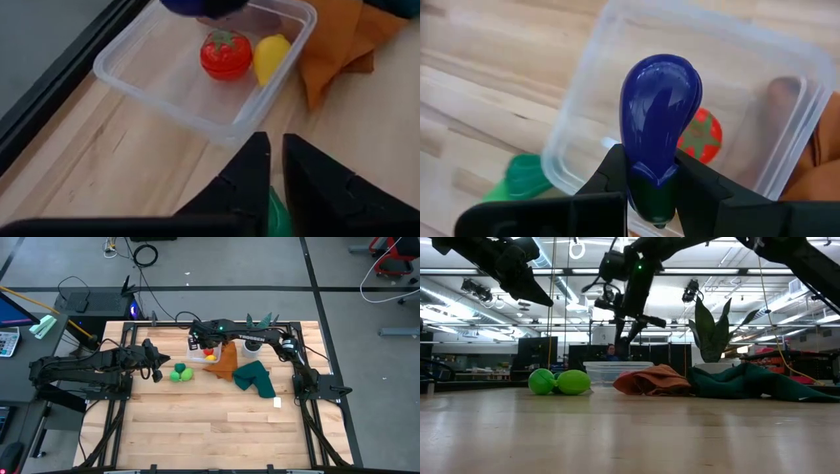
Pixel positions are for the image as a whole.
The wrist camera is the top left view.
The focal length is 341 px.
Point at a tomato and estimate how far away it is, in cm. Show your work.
Position in the image: (225, 55)
Edge pixels: (199, 55), (251, 55)
Size in pixels = 251 - 199 = 52 px
True size ≈ 5.3 cm
Distance from the camera = focal length × true size / size in pixels = 341 × 5.3 / 52 = 34.8 cm
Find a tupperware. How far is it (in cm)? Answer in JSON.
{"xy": [159, 73], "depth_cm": 39.3}
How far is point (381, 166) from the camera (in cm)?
29.9
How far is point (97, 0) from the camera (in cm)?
212.6
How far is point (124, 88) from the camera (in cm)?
29.9
